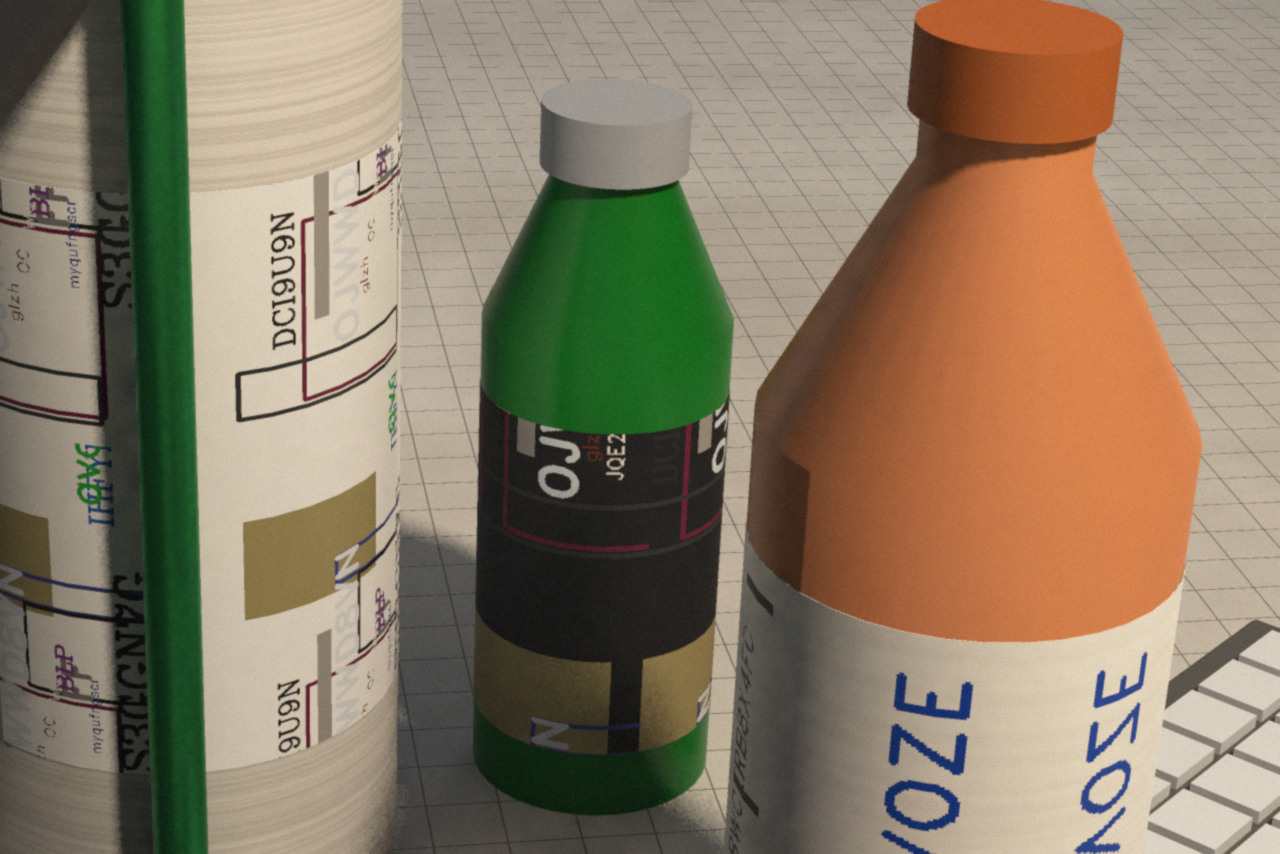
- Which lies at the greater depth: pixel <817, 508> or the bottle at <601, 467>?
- The bottle at <601, 467>.
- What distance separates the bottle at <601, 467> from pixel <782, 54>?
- 583 mm.
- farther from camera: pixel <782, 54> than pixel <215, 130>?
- Yes.
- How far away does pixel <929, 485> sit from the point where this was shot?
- 377 mm.
